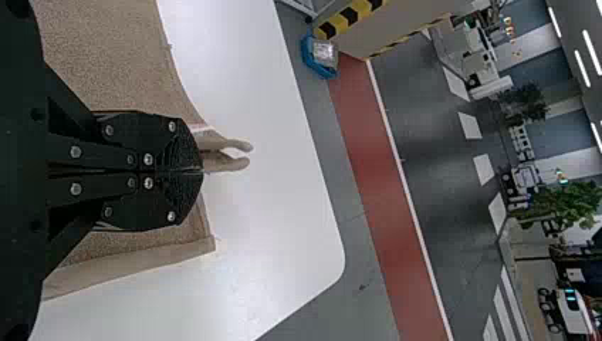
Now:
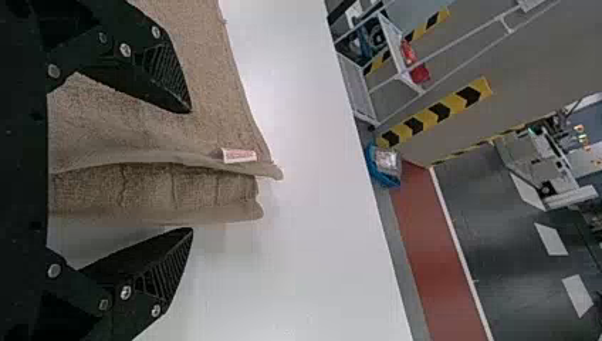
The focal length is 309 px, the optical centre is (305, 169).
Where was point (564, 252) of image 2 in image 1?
[479, 135]
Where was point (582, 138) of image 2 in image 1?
[509, 31]
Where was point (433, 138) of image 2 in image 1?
[368, 29]
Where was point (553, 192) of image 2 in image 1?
[477, 84]
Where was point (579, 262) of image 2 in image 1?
[490, 144]
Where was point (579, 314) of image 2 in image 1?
[482, 183]
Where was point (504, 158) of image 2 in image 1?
[439, 52]
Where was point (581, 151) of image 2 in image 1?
[507, 44]
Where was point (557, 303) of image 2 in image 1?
[466, 176]
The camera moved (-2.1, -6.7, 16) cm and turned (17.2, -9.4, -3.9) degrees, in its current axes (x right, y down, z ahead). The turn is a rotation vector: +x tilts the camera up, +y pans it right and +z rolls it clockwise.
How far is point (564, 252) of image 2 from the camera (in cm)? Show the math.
Same point in image 1: (479, 135)
Lens distortion: small
Without the rotation = (479, 135) rotated by (-17.2, 9.4, 3.9) degrees = (557, 246)
Shift in x = 557 - 564 = -7 px, too small to triangulate
Depth by eye ≈ 597.8 cm
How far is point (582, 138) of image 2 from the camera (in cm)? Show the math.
Same point in image 1: (509, 31)
Lens distortion: small
Without the rotation = (509, 31) rotated by (-17.2, 9.4, 3.9) degrees = (576, 137)
Shift in x = 576 - 582 = -6 px, too small to triangulate
Depth by eye ≈ 937.0 cm
